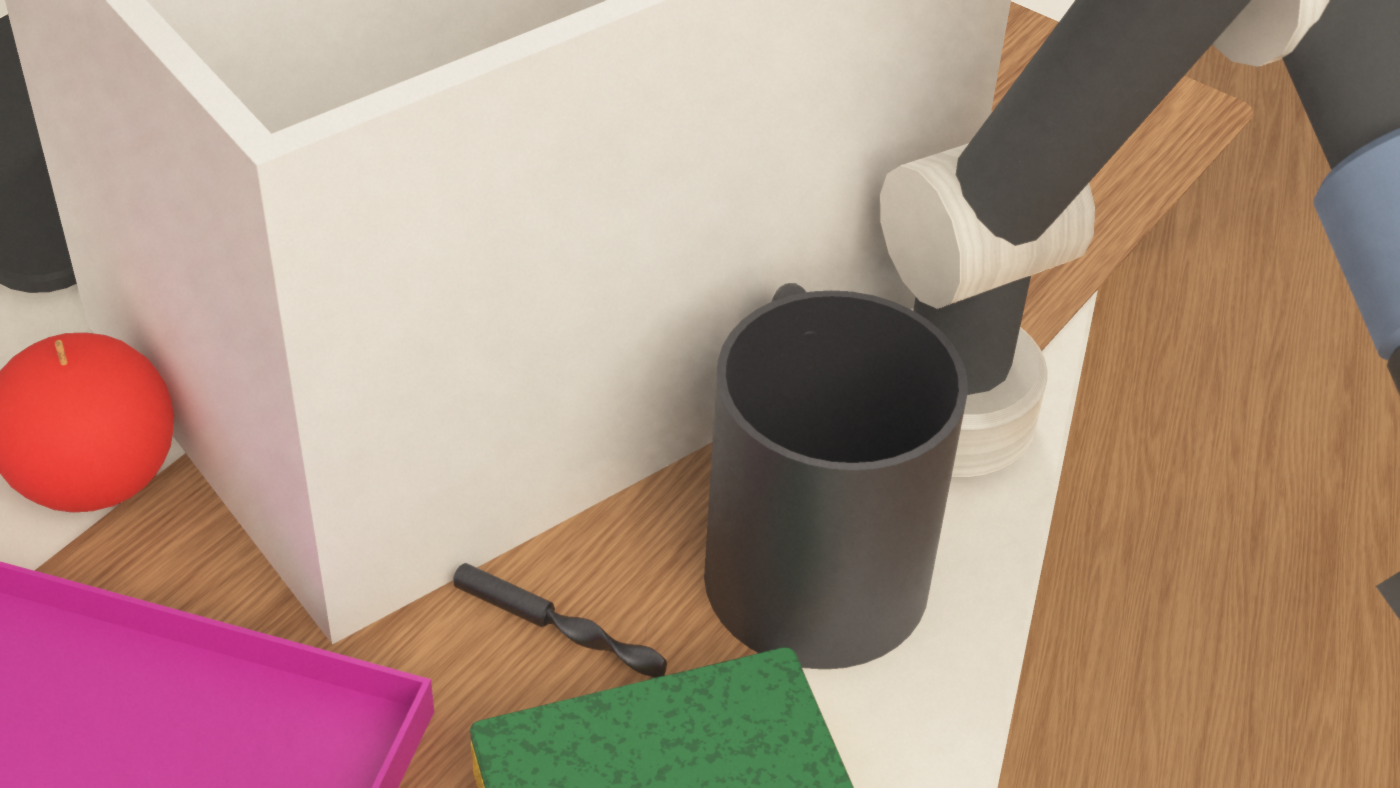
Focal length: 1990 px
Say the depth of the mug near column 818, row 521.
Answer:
653 millimeters
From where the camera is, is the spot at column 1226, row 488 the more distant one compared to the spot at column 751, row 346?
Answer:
Yes
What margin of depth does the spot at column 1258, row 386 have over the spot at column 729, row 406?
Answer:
1146 millimeters
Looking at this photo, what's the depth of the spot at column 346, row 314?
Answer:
611 millimeters
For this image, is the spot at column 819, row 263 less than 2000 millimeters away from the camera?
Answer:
Yes
